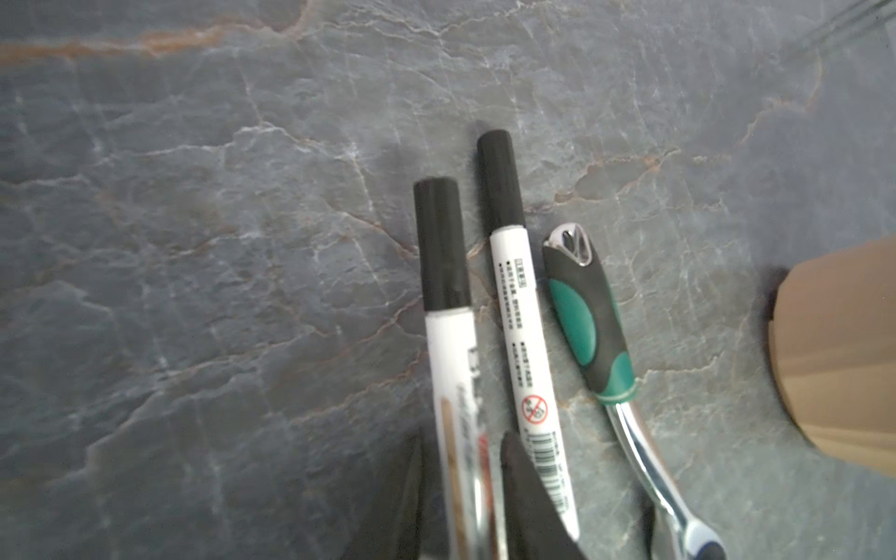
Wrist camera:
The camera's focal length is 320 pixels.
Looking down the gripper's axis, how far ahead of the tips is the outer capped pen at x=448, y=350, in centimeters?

1 centimeter.

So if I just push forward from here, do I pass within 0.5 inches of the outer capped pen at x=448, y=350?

No.

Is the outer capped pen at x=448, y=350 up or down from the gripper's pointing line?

Up.

